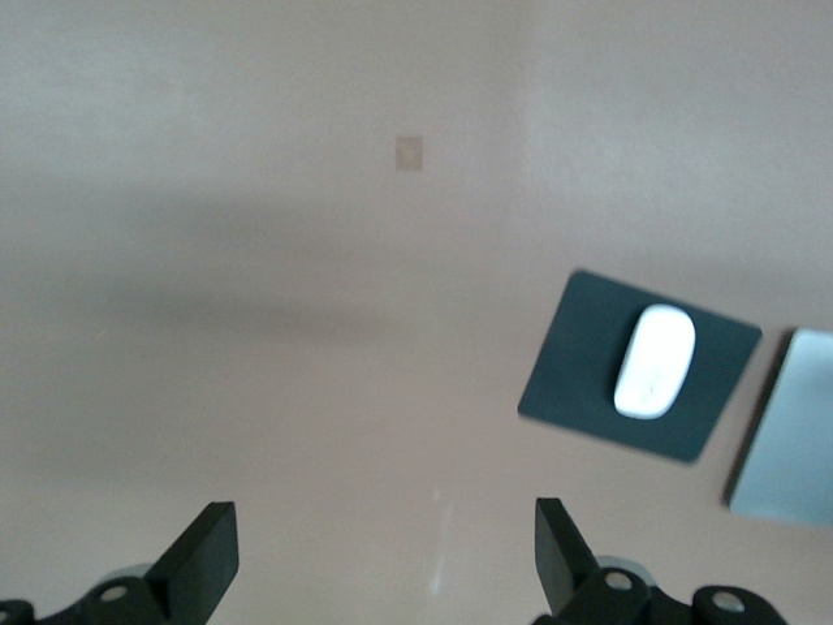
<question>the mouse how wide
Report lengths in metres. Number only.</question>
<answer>0.064</answer>
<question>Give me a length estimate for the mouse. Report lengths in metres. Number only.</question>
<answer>0.117</answer>
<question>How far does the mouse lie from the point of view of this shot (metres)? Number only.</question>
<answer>0.481</answer>
